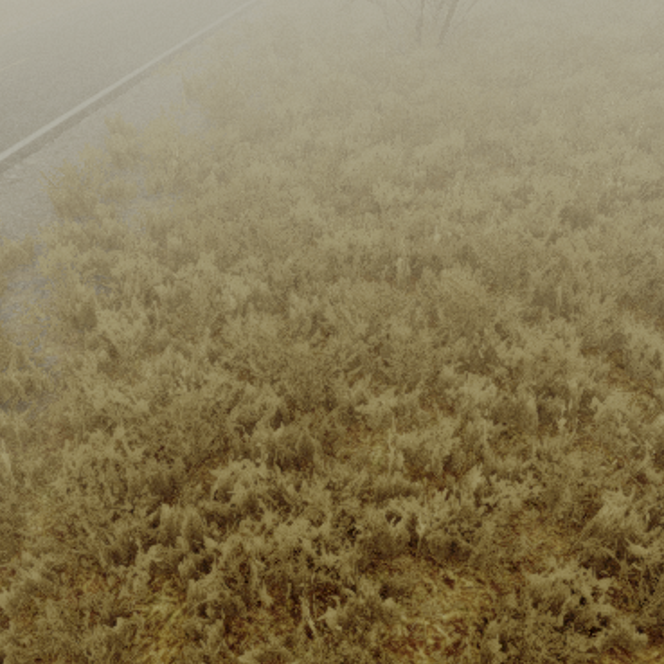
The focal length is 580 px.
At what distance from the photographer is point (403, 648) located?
3316 millimetres

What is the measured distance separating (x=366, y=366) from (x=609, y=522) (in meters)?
2.22

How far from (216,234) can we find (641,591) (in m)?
4.96

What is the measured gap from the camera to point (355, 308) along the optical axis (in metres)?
5.31

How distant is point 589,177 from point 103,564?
6907 millimetres

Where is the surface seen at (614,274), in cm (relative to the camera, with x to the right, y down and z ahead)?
(264, -51, 598)

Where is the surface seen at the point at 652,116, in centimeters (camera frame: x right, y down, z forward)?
(439, -295, 908)

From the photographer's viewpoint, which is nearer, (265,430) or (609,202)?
(265,430)

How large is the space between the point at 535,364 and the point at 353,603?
2.53 meters

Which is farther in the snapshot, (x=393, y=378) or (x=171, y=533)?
(x=393, y=378)

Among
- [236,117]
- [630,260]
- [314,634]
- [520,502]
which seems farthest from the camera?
[236,117]

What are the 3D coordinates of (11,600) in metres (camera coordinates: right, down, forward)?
(-2.06, 1.73, 3.32)

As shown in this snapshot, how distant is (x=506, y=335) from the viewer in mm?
5718

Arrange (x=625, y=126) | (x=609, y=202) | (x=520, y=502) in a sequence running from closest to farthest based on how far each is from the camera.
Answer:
(x=520, y=502) → (x=609, y=202) → (x=625, y=126)

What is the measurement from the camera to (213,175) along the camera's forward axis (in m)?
8.09

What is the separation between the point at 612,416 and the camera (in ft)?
15.2

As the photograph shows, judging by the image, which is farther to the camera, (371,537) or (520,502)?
(520,502)

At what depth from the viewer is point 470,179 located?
7956 millimetres

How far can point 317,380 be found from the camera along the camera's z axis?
4785 mm

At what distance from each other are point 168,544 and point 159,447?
0.77 meters

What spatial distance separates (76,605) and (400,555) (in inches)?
85.5

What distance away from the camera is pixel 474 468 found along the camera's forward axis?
4.11 meters

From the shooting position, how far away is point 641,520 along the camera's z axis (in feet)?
11.8
